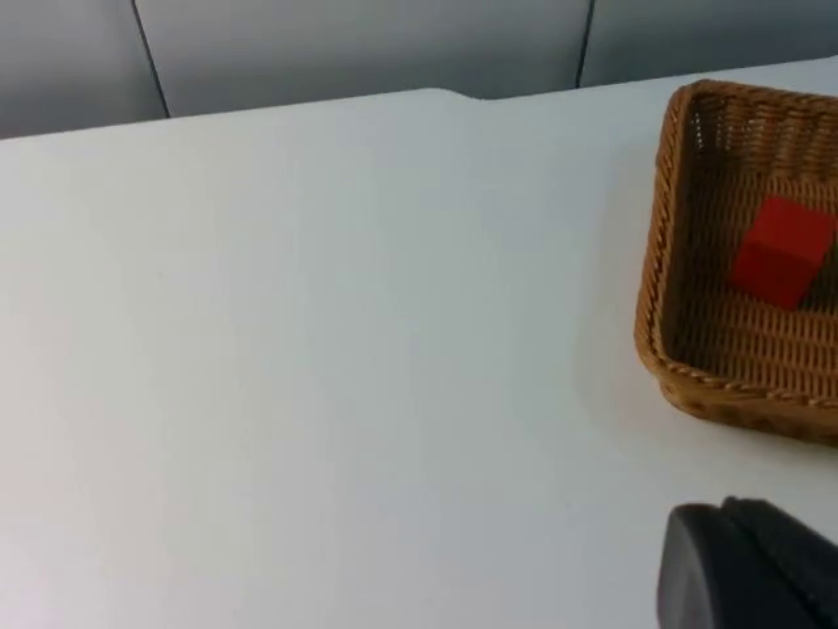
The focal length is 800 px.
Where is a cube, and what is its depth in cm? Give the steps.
Position in the image: (782, 253)
Endpoints: (760, 300), (803, 206)
Apparent size = sqrt((803 - 760)^2 + (300 - 206)^2) = 103 px
True size: about 6.9 cm
Distance from the camera = focal length * true size / apparent size = 800 * 6.9 / 103 = 53.6 cm
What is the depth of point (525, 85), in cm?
80.6
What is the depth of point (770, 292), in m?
0.560
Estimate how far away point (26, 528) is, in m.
0.480
